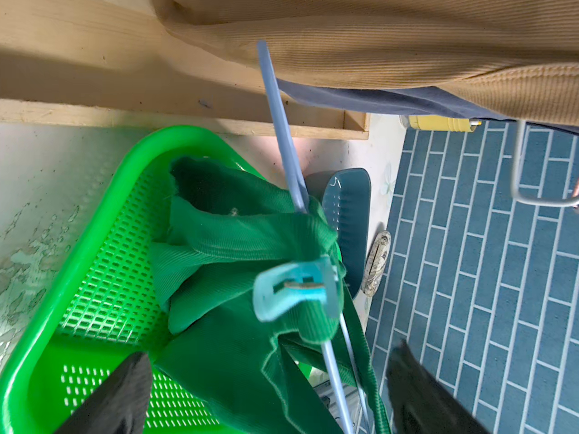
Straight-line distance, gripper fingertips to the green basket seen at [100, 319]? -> 29.7 centimetres.
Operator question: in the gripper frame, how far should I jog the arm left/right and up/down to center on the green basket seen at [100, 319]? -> 17.4 centimetres left / 17.7 centimetres down.
